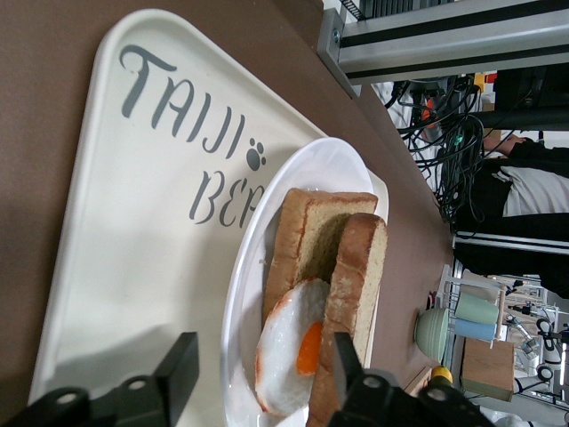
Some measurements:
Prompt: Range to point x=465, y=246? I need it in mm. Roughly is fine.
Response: 1276 mm

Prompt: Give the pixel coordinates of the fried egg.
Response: x=289, y=347

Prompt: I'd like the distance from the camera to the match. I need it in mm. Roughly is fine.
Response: There isn't a match in this view.

